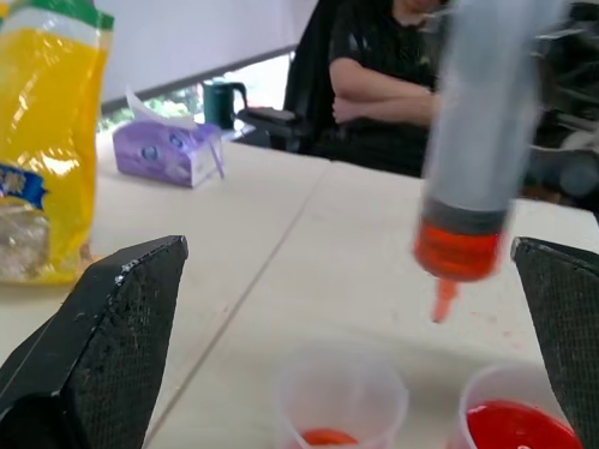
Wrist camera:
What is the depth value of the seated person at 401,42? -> ~115.5 centimetres
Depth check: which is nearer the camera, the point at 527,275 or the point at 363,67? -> the point at 527,275
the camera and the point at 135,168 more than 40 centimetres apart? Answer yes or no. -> yes
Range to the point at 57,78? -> ~42.2 centimetres
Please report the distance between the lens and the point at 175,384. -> ~36.4 centimetres
